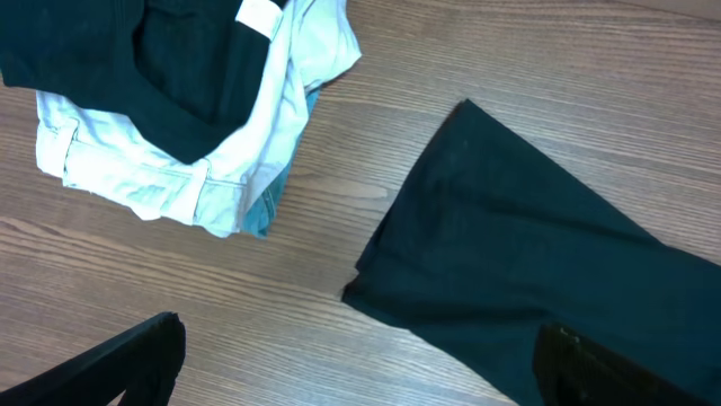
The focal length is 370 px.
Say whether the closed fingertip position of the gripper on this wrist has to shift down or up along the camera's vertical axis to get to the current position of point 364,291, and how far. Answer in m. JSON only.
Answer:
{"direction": "down", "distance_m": 0.060}

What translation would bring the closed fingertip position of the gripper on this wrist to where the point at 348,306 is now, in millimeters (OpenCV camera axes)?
(-13, 76, 297)

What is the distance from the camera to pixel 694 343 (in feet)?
1.228

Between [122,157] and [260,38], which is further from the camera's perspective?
[122,157]

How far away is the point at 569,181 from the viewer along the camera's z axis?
1.269 feet

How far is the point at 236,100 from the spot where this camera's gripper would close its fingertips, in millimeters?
248

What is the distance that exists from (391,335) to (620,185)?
0.293 metres

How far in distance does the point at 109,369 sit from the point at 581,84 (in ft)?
1.519

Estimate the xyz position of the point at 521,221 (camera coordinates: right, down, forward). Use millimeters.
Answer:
(168, 19, 387)

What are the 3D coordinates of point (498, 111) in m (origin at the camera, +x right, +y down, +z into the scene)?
(0.148, -0.101, 0.396)

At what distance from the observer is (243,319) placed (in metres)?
0.394

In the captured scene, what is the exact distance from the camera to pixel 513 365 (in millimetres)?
382

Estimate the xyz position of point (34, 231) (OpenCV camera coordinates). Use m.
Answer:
(-0.364, 0.031, 0.403)

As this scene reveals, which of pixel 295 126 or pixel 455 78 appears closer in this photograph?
pixel 295 126

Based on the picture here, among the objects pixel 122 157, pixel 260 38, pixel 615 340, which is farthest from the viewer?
pixel 615 340

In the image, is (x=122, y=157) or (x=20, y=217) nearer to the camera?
(x=122, y=157)

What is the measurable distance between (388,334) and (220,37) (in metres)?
0.318

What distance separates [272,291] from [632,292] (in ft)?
1.252

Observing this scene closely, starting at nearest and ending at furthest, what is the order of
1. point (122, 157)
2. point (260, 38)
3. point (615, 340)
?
point (260, 38)
point (122, 157)
point (615, 340)

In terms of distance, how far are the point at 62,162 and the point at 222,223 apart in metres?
0.165

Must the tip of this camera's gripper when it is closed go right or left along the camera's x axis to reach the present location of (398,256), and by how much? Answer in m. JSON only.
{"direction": "right", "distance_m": 0.040}

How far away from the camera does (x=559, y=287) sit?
38.3 centimetres

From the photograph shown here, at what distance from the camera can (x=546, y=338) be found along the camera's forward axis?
3.56 inches

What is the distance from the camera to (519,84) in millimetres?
396

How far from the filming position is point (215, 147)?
0.953ft

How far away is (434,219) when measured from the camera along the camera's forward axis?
0.391 meters

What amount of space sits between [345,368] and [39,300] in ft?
1.131
